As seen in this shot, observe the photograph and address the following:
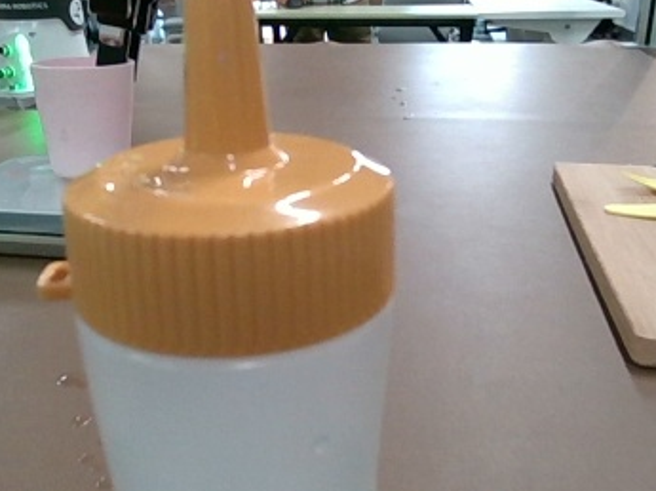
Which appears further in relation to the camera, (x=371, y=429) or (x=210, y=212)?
(x=371, y=429)

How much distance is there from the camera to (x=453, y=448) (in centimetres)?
30.9

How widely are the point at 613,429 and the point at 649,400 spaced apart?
3.3 centimetres

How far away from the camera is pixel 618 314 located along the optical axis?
1.306ft

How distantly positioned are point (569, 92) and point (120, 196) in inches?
42.67

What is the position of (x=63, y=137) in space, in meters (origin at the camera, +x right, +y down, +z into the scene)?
(-0.191, -0.077, 0.523)

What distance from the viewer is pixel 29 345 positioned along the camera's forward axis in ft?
1.28

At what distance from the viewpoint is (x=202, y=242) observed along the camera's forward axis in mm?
96

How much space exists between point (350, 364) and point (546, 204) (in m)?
0.53

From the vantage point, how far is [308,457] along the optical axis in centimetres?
11.3

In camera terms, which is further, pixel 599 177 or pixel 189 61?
pixel 599 177

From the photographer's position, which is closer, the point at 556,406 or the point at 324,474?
the point at 324,474

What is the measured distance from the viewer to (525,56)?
1467 millimetres

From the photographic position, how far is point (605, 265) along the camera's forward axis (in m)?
0.45

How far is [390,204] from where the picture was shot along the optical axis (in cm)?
11.4

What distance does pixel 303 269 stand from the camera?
10.0cm

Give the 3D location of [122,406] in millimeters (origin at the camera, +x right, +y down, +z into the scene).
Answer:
(-31, 24, 110)

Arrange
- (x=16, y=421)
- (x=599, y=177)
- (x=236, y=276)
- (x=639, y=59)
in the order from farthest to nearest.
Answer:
1. (x=639, y=59)
2. (x=599, y=177)
3. (x=16, y=421)
4. (x=236, y=276)

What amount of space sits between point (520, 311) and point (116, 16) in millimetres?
339

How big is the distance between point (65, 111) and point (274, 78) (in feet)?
2.39

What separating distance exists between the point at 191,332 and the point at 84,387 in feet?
0.91

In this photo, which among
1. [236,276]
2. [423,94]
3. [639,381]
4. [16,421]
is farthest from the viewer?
[423,94]

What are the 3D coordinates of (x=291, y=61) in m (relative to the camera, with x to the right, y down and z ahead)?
(-0.070, -0.351, 1.408)
